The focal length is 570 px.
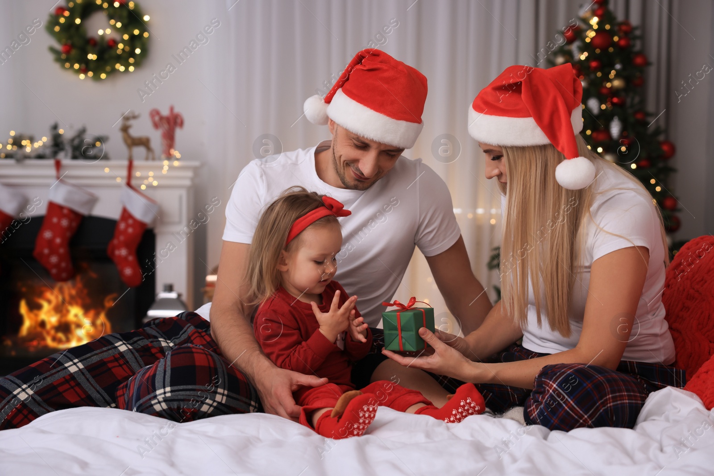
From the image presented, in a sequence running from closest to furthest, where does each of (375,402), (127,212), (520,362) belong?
(375,402)
(520,362)
(127,212)

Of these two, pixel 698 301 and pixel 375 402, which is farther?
pixel 698 301

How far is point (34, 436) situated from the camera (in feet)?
3.20

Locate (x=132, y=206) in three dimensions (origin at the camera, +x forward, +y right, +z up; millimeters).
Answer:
(3127, -1227, 173)

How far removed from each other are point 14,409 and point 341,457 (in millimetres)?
809

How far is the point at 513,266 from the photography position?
4.66ft

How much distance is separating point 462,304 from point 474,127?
2.05 ft

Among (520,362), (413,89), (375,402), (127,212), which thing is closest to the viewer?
(375,402)

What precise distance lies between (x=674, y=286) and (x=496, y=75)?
2.36 metres

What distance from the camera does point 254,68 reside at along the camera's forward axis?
3.47 metres

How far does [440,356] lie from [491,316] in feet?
1.34

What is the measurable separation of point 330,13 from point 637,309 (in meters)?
2.79

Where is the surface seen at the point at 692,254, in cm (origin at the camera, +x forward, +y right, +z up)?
(156, 92, -5)

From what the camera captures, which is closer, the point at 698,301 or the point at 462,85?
the point at 698,301

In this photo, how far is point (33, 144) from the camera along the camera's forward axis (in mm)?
3273

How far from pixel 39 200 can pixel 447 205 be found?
2448mm

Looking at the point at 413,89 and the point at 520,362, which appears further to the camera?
the point at 413,89

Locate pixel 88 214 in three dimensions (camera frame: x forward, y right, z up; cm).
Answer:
(321, -151, 13)

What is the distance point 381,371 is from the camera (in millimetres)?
1505

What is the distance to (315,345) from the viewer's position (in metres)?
1.34

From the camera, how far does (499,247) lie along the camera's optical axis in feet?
11.4

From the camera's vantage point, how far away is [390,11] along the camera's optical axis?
3504mm

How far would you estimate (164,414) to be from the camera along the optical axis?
1172 millimetres
